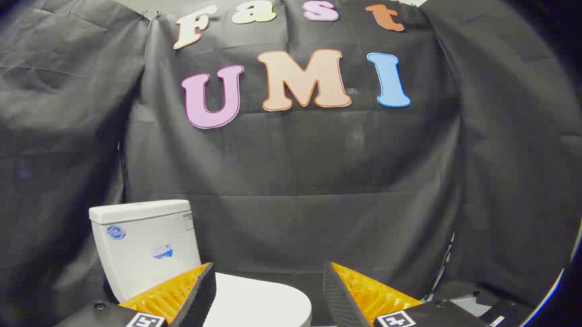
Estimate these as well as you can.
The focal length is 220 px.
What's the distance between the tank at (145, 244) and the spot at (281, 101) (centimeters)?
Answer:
72.9 cm.
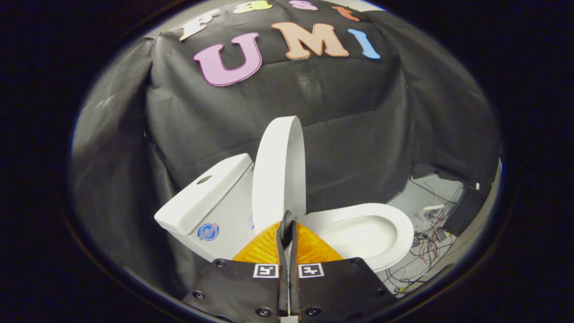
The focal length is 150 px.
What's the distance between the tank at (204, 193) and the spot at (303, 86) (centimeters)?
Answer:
58.8 cm.
